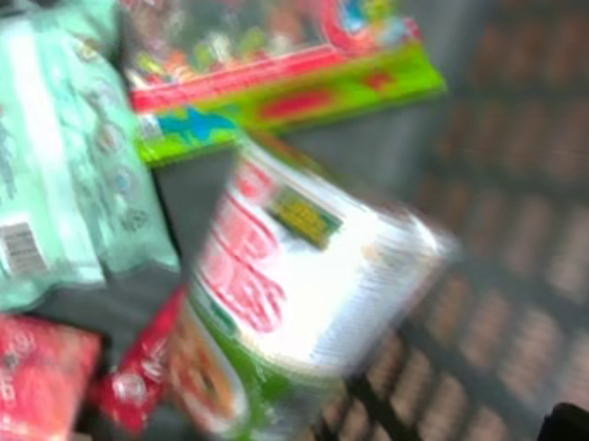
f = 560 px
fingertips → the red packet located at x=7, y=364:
17.2 centimetres.
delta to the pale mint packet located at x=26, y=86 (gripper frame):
Left: 9.3 centimetres / up: 3.0 centimetres / forward: 14.8 centimetres.
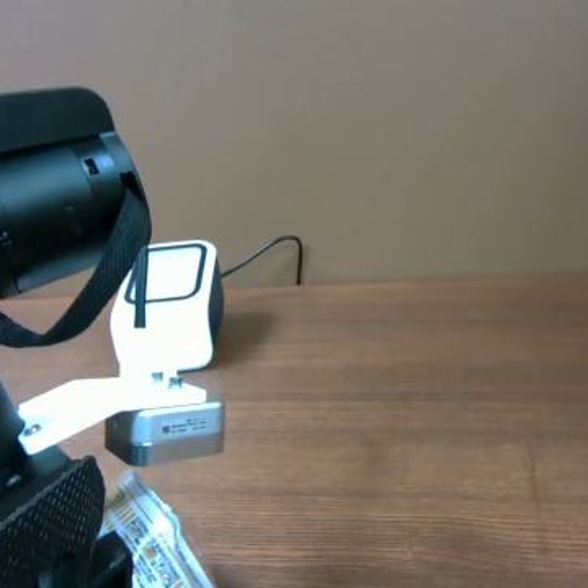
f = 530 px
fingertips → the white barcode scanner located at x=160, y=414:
13.9 centimetres.
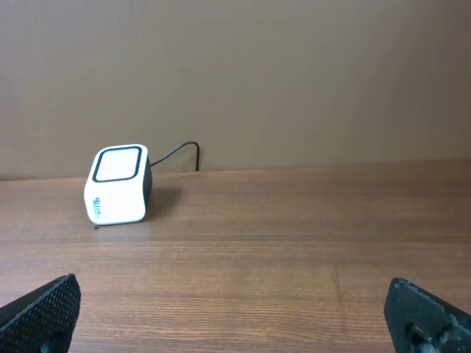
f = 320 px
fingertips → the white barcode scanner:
41.2 centimetres.
